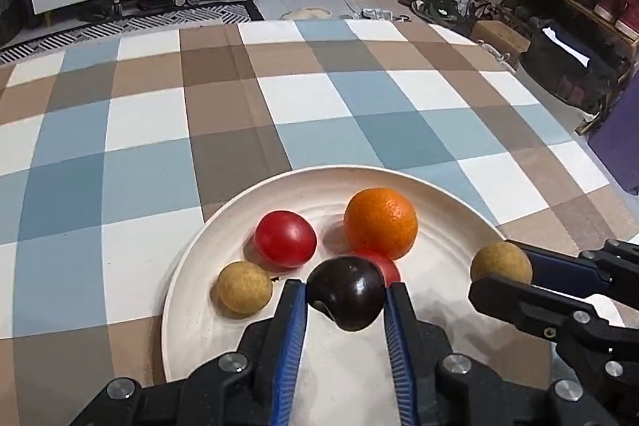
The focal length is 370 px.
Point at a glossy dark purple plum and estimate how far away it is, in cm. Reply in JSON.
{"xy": [345, 293], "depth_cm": 12.5}
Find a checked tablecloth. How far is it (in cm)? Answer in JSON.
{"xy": [53, 179], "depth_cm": 22.8}
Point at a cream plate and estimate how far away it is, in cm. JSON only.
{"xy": [198, 300], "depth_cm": 19.0}
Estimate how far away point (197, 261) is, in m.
0.195
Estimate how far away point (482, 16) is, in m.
1.736
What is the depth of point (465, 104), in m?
0.404
